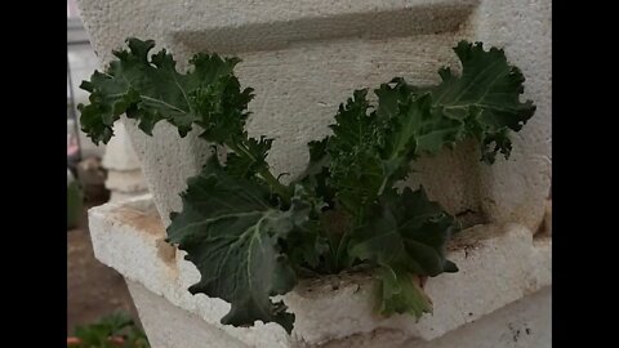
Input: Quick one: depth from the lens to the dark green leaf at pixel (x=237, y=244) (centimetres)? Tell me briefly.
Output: About 88.0 centimeters.
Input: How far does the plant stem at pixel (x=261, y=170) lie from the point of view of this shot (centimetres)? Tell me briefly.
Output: Estimated at 92.9 centimeters.
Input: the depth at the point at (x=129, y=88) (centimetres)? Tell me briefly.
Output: 91.2 centimeters.
